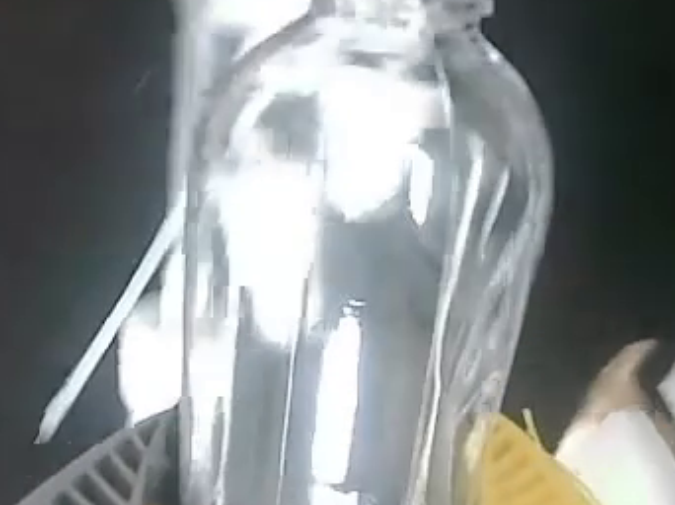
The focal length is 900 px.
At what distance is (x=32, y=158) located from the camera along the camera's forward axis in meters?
0.219

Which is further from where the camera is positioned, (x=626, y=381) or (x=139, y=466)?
(x=626, y=381)

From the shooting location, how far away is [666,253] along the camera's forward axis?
0.208 meters

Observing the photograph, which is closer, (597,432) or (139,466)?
(139,466)

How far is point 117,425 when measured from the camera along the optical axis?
0.236 meters

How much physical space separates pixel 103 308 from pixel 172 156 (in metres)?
0.045

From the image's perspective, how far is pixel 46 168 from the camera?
22.0 centimetres

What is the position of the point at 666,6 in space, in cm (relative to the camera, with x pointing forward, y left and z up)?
(19.4, -6.8, 5.1)

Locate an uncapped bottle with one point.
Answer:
[356,237]

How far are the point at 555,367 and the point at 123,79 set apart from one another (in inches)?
4.87

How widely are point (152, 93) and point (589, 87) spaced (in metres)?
0.099

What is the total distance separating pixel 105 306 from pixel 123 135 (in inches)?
1.75

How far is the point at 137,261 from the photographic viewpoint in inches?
8.81

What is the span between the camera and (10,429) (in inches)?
9.46

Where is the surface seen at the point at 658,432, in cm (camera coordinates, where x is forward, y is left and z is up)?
(21.3, -7.5, -4.2)

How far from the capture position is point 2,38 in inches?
8.36

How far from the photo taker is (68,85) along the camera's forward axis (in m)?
0.214
